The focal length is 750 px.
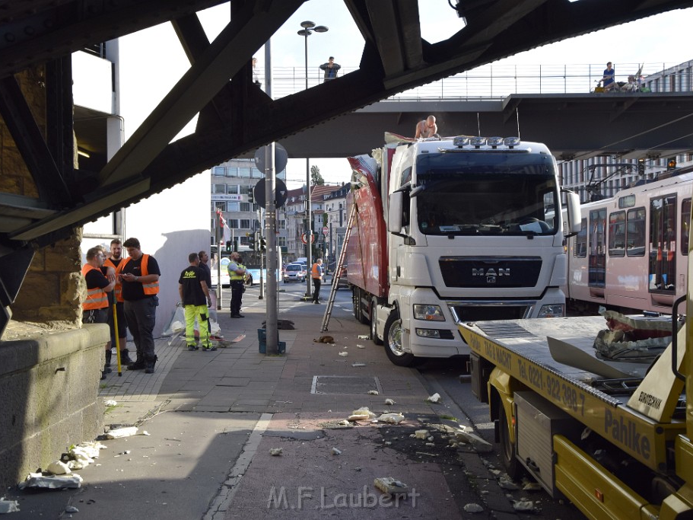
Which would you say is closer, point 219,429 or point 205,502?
point 205,502

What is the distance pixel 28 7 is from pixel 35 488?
324 cm

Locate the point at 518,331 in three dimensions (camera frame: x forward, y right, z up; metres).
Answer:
(6.15, 1.40, -0.58)

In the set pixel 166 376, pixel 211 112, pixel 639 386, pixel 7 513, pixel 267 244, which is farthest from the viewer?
pixel 267 244

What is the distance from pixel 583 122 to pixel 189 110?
20.0 metres

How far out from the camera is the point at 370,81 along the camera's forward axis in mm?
5544

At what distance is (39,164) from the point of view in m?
4.85

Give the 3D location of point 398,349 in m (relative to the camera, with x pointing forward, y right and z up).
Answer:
(11.43, 0.80, -1.36)

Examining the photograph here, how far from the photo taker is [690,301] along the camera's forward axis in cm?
287

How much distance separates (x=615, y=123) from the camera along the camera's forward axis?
2257cm

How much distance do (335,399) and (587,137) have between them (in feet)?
55.4

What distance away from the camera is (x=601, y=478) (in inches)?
136

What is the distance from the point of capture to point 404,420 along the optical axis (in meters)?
7.46

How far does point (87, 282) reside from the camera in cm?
988

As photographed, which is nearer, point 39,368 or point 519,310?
point 39,368

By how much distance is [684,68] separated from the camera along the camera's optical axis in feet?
70.6

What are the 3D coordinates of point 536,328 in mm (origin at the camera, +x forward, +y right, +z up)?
(6246, 1575, -567)

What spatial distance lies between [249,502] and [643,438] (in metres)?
2.78

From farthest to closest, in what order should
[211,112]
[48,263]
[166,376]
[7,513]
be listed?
[166,376] → [48,263] → [211,112] → [7,513]

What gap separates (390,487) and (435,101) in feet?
60.1

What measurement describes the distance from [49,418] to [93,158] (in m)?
13.9

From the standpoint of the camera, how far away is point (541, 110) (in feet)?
74.0

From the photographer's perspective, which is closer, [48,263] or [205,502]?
[205,502]
